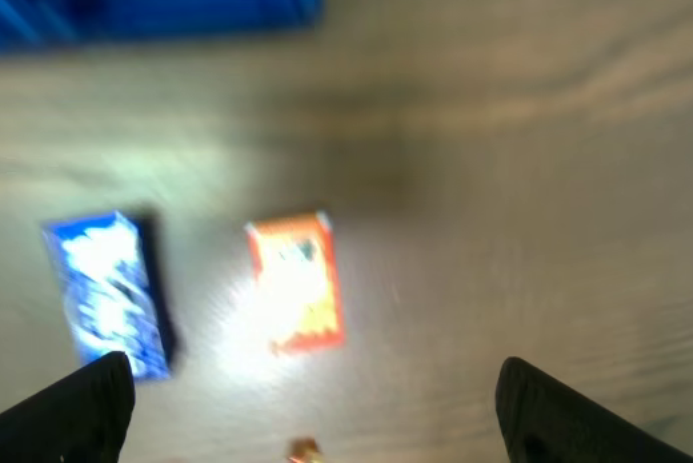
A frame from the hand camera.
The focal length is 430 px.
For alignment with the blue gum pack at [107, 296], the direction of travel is left.
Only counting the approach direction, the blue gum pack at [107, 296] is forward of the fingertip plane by 72 mm.
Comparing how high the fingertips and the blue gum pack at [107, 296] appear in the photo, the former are lower.
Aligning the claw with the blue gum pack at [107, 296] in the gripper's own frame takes 88 mm left and 33 mm down.
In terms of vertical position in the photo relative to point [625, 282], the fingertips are further down.
